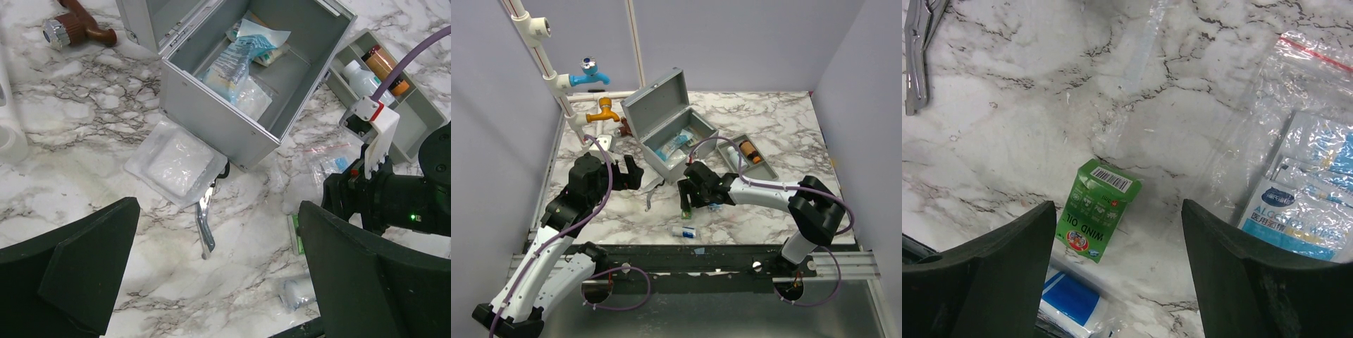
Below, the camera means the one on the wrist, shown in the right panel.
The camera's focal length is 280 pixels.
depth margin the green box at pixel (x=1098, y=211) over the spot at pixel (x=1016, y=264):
5.4 cm
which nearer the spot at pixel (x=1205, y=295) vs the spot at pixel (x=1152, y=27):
the spot at pixel (x=1205, y=295)
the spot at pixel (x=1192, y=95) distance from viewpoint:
14.0 cm
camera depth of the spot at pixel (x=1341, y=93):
12.4 cm
